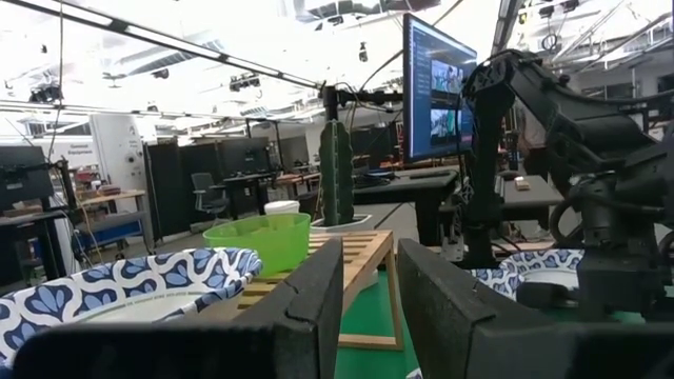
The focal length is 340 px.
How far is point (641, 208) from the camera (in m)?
0.30
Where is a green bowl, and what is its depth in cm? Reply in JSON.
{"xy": [272, 233], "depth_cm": 33.7}
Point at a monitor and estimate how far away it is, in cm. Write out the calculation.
Pixel: (440, 61)
Edge pixels: (440, 32), (440, 156)
Apparent span = 156 - 32 = 124 px
Actual span ≈ 42.7 cm
Distance from the camera = focal length · actual span / apparent span = 340 · 42.7 / 124 = 117.1 cm
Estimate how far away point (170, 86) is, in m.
5.50
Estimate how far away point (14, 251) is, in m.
2.74
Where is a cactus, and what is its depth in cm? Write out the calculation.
Pixel: (335, 152)
Edge pixels: (321, 174), (351, 173)
Apparent span = √((351 - 321)² + (174 - 173)²) = 30 px
Actual span ≈ 6.4 cm
Distance from the camera = focal length · actual span / apparent span = 340 · 6.4 / 30 = 72.5 cm
